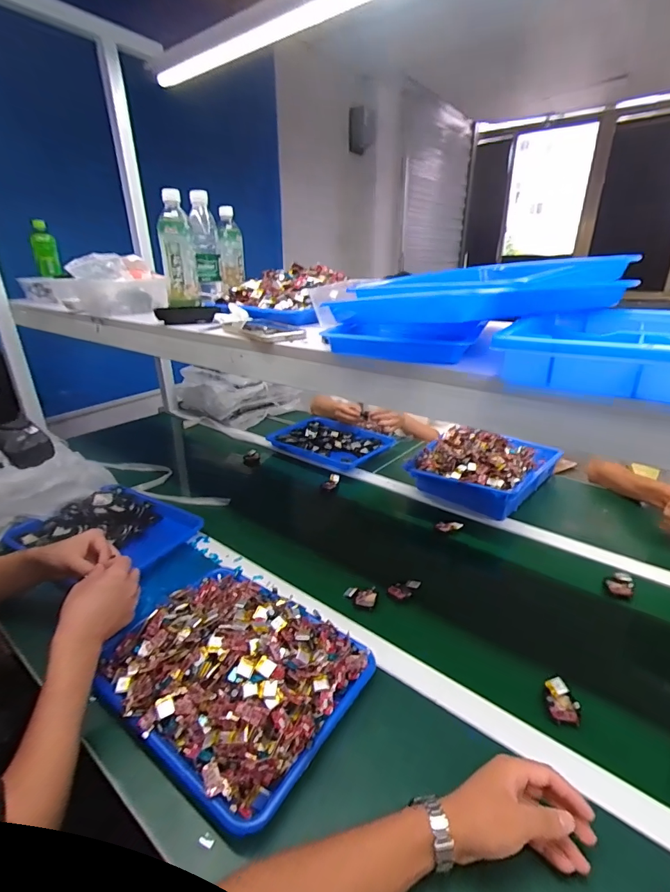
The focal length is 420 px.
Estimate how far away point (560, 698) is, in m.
0.530
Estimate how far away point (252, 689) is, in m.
0.530
